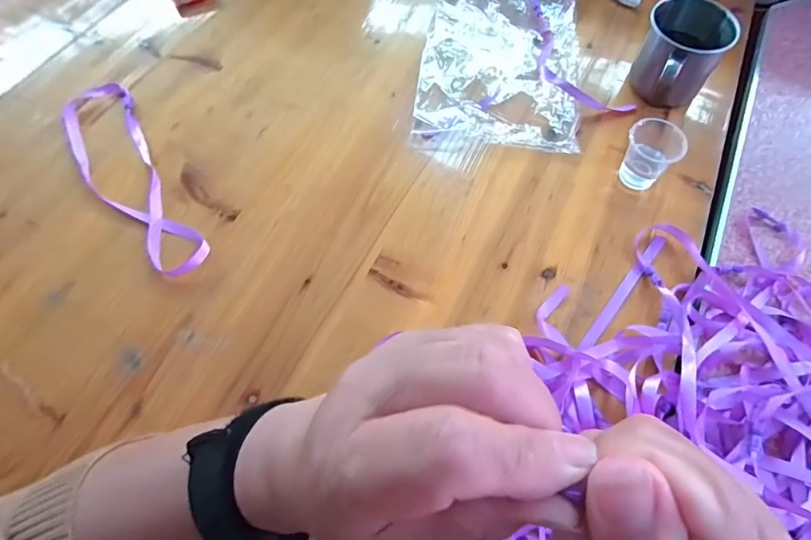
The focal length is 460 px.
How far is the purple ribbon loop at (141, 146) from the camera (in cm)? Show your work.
Endpoints: (83, 93), (179, 277)
Actual size ≈ 19.4 cm
Size in pixels = √((179 − 83)² + (277 − 93)²) = 208 px
Depth = focal length × actual size ÷ size in pixels = 460 × 19.4 ÷ 208 = 42.9 cm
